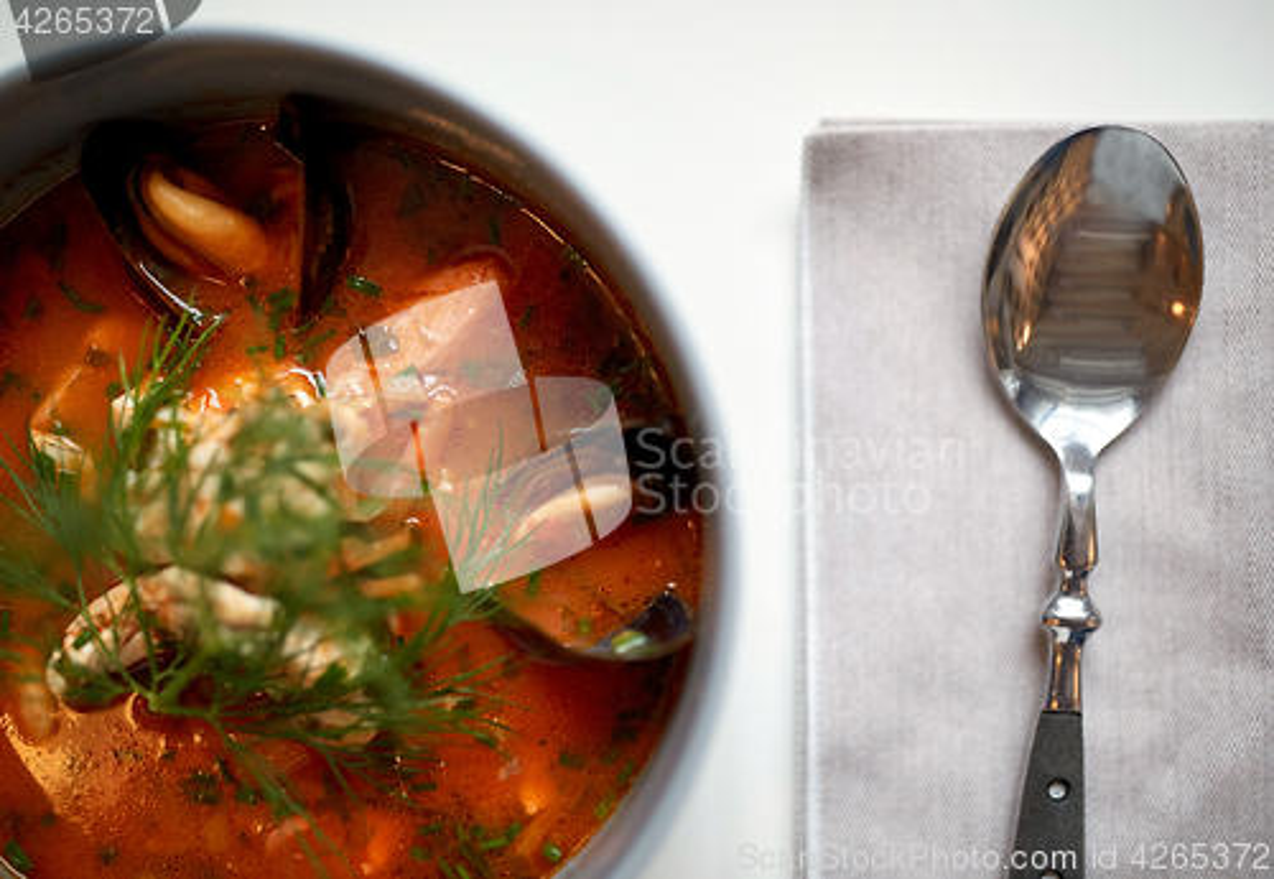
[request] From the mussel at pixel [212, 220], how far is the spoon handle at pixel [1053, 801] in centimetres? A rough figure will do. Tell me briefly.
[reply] Just about 21 cm.
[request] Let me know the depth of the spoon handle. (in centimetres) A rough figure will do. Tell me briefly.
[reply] 28 cm.
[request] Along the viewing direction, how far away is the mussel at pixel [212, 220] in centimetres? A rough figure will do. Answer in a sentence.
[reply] The depth is 26 cm.
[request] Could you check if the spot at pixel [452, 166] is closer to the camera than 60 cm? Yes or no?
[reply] yes
